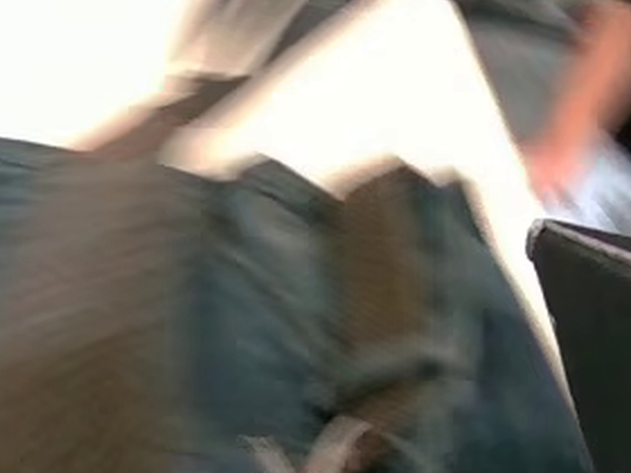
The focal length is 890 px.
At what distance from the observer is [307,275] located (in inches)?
14.11

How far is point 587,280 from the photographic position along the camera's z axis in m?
0.10

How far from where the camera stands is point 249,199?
387 mm

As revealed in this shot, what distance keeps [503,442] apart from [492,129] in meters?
0.22

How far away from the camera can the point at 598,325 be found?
97mm

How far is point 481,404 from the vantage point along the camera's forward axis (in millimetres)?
308

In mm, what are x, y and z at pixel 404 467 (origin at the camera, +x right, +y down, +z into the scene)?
(26, 71, 285)

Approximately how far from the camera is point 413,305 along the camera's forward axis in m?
0.33

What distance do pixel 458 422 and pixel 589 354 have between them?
20.8 centimetres

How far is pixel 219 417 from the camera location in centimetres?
29.2

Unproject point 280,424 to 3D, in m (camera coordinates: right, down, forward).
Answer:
(-0.013, 0.061, 0.296)

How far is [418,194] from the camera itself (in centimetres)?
37.8

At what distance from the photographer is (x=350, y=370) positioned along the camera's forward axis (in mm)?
316

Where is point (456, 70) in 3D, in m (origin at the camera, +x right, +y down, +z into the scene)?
(0.079, -0.096, 0.534)
